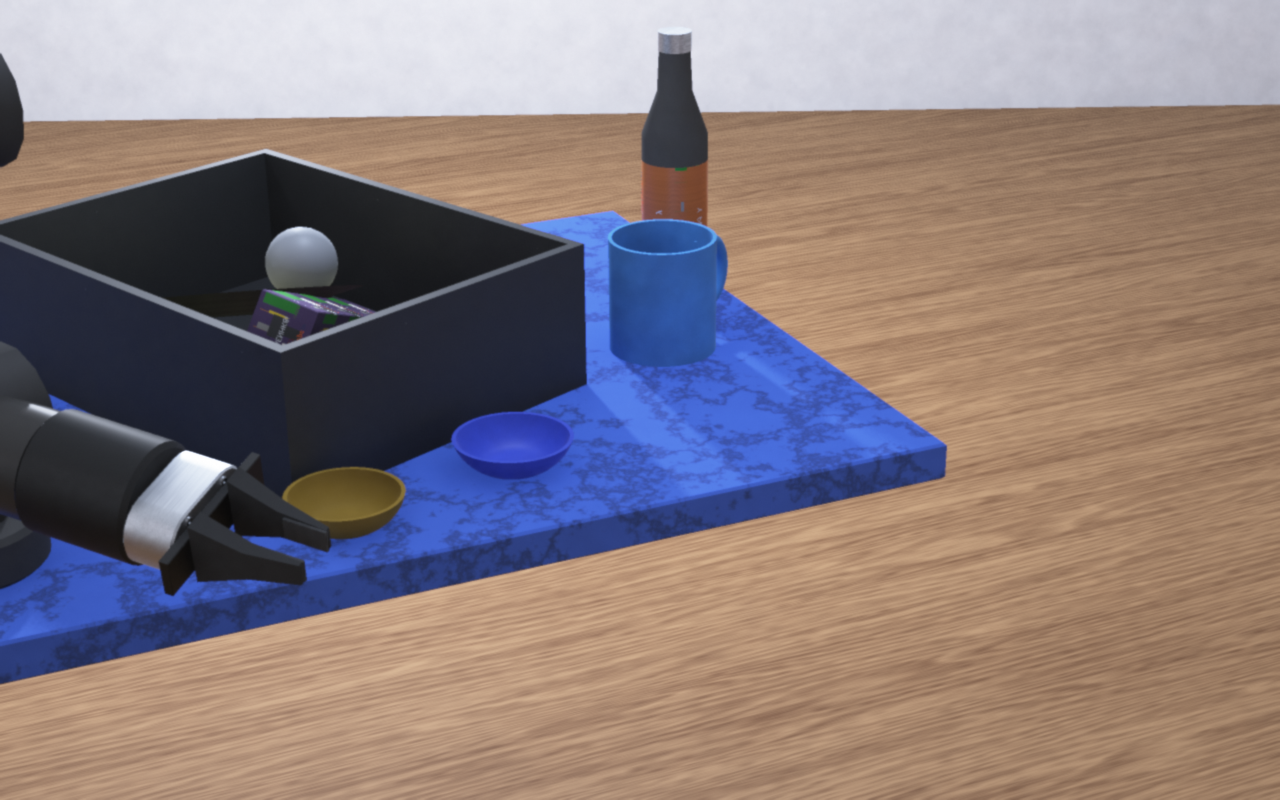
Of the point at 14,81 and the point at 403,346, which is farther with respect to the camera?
the point at 403,346

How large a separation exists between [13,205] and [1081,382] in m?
2.202

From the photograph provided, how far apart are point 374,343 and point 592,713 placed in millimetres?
970

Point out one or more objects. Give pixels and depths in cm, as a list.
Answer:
- bowl [348,499]: 139.7 cm
- ball [301,259]: 154.5 cm

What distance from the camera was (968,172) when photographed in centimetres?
420.7

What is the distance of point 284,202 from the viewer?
179.2cm

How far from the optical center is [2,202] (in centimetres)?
406.3

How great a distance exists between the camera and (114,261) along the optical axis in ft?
5.578

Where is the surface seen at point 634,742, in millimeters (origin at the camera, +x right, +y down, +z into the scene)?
(-6, 386, 2231)

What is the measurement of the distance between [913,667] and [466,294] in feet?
3.569

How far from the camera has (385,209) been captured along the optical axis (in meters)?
1.696

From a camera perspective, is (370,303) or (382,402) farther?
(370,303)

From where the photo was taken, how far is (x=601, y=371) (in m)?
1.626

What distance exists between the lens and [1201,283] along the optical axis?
11.736 ft

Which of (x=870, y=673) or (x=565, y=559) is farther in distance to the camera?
(x=870, y=673)

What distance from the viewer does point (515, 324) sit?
4.986 feet

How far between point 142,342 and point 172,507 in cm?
45.5

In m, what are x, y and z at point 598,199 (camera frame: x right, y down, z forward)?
(-0.085, -0.410, 4.054)
